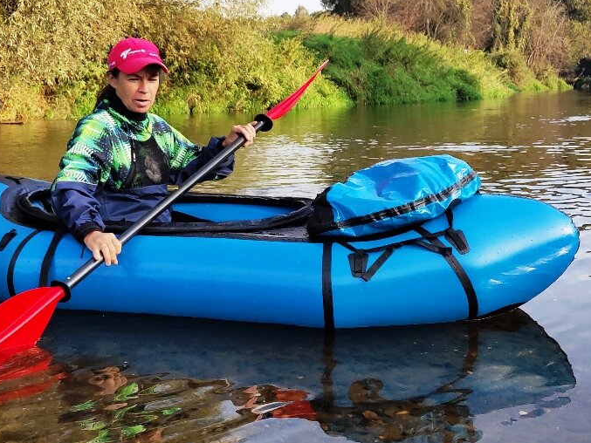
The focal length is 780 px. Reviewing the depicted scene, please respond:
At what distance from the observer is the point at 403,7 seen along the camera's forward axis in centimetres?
3064

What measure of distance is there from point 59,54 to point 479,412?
10079 millimetres

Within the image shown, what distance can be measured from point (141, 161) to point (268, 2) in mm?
12687

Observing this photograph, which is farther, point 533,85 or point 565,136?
point 533,85

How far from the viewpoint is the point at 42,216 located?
12.0 ft

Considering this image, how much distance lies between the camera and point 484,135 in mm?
11722

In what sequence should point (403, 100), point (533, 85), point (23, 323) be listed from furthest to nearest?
point (533, 85)
point (403, 100)
point (23, 323)

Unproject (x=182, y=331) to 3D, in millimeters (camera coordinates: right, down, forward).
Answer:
(-485, 475, 3365)

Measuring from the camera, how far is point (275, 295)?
10.6ft

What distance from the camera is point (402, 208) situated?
3205 millimetres

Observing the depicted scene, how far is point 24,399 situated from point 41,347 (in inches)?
23.1

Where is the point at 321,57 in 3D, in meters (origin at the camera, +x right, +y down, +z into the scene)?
(0.69, -4.36, 20.65)

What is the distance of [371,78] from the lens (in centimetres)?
2144

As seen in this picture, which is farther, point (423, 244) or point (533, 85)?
point (533, 85)

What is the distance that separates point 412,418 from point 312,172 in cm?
554

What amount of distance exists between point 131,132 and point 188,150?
0.44m

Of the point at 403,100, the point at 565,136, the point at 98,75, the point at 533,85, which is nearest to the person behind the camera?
the point at 565,136

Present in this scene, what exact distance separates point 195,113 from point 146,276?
13.9 meters

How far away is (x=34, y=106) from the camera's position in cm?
1435

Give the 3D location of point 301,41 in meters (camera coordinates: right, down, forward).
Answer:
(0.16, -4.68, 20.17)

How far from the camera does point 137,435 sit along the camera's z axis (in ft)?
7.75

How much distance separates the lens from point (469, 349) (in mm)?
3158

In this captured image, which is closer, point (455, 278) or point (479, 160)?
point (455, 278)
